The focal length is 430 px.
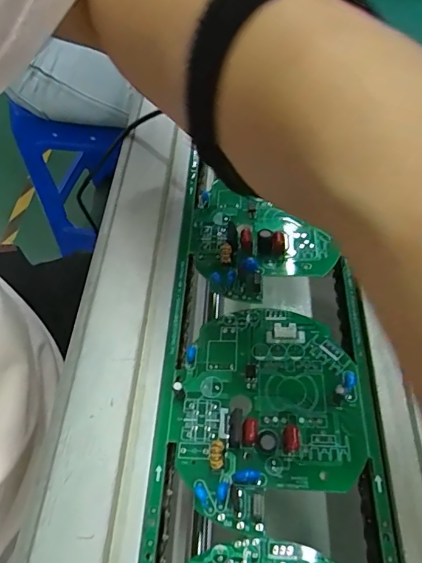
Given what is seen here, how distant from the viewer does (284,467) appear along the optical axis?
0.179 meters

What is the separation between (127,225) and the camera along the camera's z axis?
252 millimetres

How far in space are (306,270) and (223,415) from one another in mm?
90

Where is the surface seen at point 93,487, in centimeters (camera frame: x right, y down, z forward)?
(-4.7, 8.2, 17.3)

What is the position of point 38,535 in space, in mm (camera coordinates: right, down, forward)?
(-66, 96, 165)

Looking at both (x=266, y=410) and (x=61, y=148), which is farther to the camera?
(x=61, y=148)

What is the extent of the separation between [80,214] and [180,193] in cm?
81.1

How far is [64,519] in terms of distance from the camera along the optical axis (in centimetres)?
16.7

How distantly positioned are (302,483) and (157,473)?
6.0 cm

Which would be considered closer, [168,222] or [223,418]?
[223,418]

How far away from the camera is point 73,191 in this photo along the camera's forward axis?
975 millimetres

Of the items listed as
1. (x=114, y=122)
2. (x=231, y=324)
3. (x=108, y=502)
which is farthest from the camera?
(x=114, y=122)

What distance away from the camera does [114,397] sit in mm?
192

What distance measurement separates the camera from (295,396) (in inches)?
7.70

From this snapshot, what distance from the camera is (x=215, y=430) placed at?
7.55 inches

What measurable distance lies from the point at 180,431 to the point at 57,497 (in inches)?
2.17

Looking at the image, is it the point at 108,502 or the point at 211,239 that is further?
the point at 211,239

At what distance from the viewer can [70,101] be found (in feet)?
2.354

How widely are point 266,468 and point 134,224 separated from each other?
0.148 metres

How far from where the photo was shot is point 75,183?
955 mm

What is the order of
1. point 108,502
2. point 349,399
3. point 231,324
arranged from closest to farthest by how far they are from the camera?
point 108,502 → point 349,399 → point 231,324

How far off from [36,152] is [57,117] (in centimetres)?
16.9

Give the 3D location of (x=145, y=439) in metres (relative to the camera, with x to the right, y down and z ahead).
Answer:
(-0.028, 0.069, 0.189)
